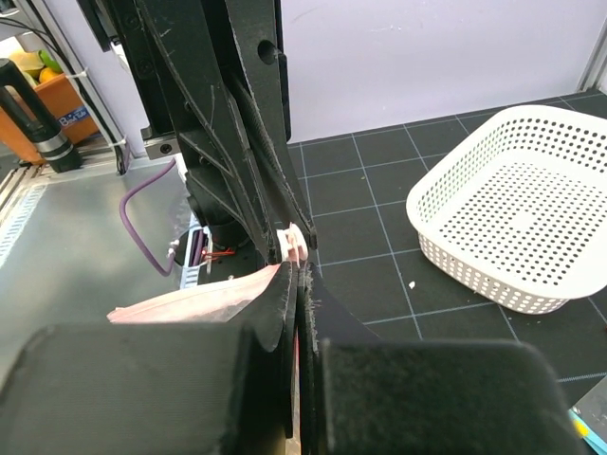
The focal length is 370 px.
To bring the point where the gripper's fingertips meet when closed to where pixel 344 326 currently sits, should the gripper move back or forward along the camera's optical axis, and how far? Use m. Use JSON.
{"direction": "back", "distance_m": 0.067}

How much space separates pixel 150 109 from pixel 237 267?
15.56 inches

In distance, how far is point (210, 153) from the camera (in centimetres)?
17.0

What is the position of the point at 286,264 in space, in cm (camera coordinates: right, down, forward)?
(-0.6, 1.4, 13.4)

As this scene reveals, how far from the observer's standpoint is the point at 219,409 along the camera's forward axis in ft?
0.105

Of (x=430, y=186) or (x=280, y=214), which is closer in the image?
(x=280, y=214)

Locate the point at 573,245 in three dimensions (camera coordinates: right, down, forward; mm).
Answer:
(371, 25, 508)

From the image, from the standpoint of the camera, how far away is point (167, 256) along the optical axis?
60.0 centimetres

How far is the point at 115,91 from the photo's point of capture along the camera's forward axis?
709 mm

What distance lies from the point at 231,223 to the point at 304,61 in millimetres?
370

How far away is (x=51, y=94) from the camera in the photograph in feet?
2.521

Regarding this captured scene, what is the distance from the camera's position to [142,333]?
1.37 inches

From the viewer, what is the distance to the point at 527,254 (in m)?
0.503

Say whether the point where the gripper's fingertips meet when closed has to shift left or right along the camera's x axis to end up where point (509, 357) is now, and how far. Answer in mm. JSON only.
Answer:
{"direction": "right", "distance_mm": 21}

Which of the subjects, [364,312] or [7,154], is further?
[7,154]

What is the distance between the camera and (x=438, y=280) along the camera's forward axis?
503 mm

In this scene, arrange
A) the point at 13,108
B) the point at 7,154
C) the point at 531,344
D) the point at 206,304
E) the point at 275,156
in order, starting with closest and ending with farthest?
the point at 275,156 → the point at 206,304 → the point at 531,344 → the point at 13,108 → the point at 7,154

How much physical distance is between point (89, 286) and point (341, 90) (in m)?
0.585

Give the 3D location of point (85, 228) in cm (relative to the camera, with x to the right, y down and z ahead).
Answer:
(-40.3, 0.3, 67.7)

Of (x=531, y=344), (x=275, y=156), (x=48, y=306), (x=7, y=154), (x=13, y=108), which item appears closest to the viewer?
(x=275, y=156)

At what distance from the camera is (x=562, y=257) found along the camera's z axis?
49.3 centimetres

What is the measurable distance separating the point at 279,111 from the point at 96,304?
531 millimetres

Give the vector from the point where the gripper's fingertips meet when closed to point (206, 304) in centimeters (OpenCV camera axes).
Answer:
(-4.5, 1.9, 2.9)

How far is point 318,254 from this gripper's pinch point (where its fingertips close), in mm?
416

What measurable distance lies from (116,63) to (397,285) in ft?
2.064

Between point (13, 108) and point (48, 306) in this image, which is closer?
point (48, 306)

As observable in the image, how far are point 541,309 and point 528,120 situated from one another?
33.5 centimetres
